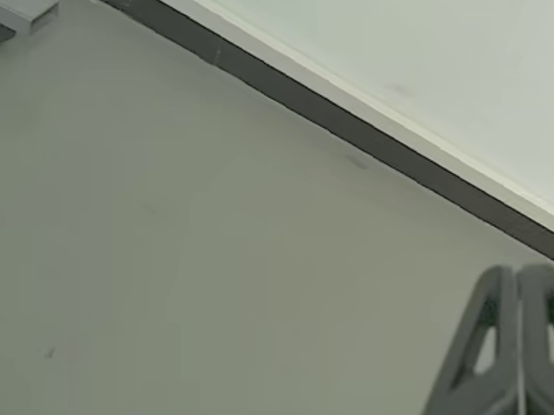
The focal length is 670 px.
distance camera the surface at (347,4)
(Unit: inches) 27.8 inches
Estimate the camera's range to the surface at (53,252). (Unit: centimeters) 61.9 centimeters
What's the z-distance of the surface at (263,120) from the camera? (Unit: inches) 31.3 inches
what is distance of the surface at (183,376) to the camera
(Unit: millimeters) 577 millimeters
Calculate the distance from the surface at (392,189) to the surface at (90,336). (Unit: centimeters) 36.4 centimeters
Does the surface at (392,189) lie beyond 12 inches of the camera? Yep
